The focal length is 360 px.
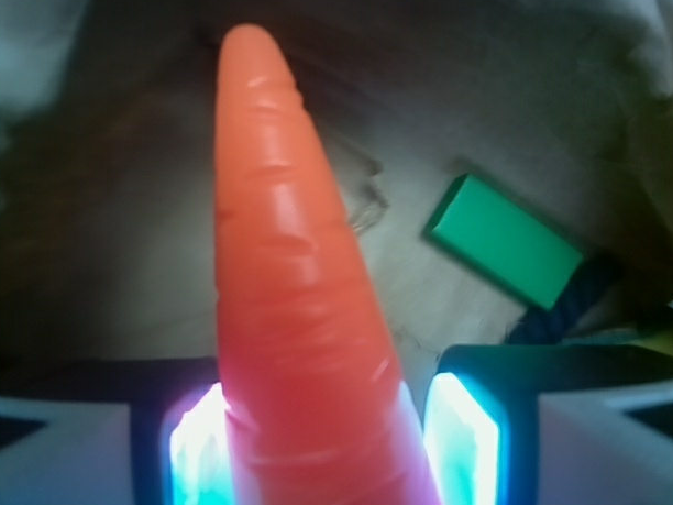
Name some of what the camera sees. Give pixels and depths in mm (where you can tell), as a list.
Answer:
- flat green block (506, 240): 150 mm
- carrot (290, 294)

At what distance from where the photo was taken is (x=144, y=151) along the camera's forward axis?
0.141 m

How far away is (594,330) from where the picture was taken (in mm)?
153

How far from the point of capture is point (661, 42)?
0.251 feet

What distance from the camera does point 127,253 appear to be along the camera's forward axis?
0.138 m

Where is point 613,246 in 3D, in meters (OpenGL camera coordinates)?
(0.119, 0.002, -0.152)

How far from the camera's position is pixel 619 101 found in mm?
105

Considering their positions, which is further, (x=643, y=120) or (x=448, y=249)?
(x=448, y=249)

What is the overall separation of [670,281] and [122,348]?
0.227 meters

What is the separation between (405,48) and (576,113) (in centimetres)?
6.2

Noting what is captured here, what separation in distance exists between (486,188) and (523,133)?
0.082ft

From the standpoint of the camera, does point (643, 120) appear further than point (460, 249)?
No

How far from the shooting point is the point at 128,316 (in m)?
0.138

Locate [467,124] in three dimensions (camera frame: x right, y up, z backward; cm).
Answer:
(5.1, 5.0, -14.2)

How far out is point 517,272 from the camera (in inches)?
5.92

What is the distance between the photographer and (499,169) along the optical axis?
150 millimetres

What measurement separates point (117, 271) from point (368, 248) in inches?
4.03
